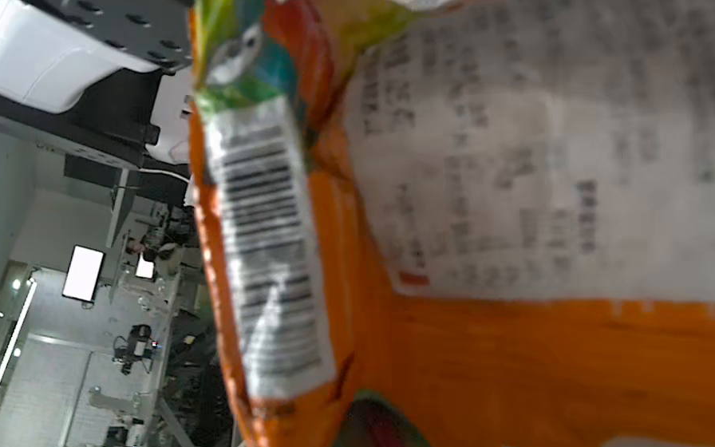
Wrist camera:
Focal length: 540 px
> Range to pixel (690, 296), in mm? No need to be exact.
69 millimetres
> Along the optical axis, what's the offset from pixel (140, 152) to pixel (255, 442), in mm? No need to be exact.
-280 millimetres
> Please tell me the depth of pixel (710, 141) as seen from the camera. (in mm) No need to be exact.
59 millimetres
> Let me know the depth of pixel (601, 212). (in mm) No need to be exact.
67 millimetres
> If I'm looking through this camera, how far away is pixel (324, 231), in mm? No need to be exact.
76 millimetres
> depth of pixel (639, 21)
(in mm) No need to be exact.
63 millimetres
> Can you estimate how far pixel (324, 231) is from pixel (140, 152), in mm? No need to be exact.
322 millimetres
